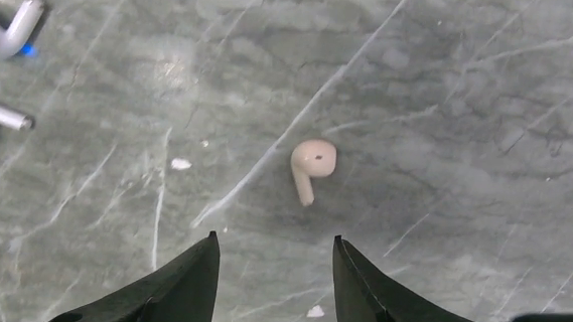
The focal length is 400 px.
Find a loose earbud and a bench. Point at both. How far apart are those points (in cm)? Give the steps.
Loose earbud: at (311, 165), depth ≈ 16.4 cm
Bench: at (463, 79), depth ≈ 15.3 cm
Offset across the image ≈ 6.7 cm
Depth offset = 16.4 - 15.3 = 1.1 cm
Straight-line distance = √(offset across the image² + depth offset²) = √(6.7² + 1.1²) = 6.8 cm
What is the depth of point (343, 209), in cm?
18.3
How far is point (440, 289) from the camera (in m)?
0.205
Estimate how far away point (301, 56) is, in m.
0.150
